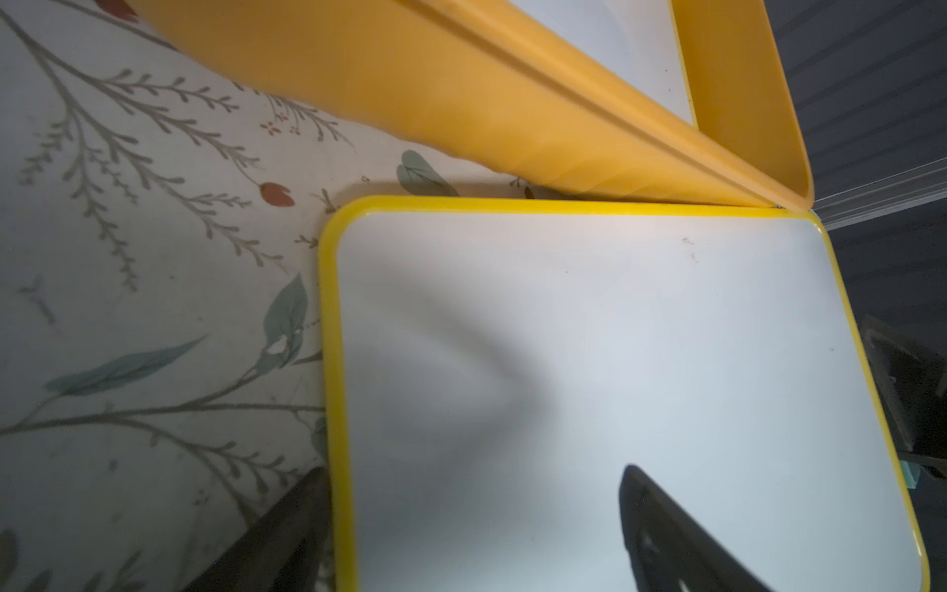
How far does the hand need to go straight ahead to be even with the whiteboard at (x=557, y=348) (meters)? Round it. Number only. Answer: 0.04
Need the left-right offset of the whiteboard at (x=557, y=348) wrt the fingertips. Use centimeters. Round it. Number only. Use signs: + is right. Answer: 3
